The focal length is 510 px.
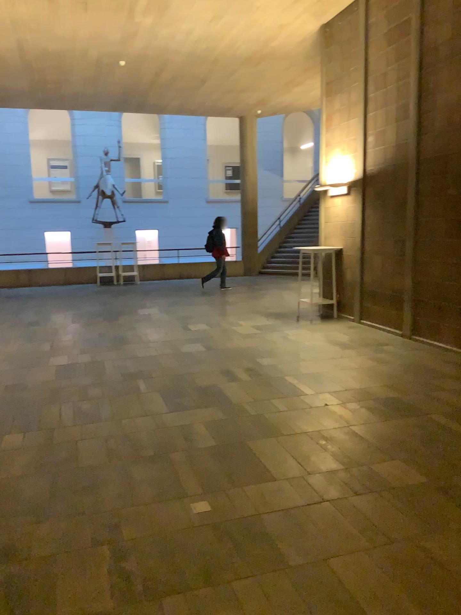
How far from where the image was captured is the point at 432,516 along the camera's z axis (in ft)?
8.71

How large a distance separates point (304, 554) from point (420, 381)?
287 cm

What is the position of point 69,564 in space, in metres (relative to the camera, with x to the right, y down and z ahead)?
(-0.74, 1.22, 2.35)

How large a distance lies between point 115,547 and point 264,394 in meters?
2.38

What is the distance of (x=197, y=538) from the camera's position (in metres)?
2.52

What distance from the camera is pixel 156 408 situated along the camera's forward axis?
14.2 feet

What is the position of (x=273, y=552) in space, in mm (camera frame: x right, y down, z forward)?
(208, 1186, 2398)

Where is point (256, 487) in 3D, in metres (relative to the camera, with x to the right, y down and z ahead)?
(0.16, 1.10, 3.00)

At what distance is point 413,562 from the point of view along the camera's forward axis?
7.59 feet

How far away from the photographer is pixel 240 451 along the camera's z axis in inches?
137

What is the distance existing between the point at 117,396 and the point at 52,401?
1.83ft

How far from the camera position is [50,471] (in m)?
3.25

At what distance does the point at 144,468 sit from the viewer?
3258mm

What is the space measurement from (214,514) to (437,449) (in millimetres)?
1642

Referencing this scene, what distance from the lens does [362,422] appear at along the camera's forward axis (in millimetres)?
3924

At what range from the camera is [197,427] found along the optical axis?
391 cm
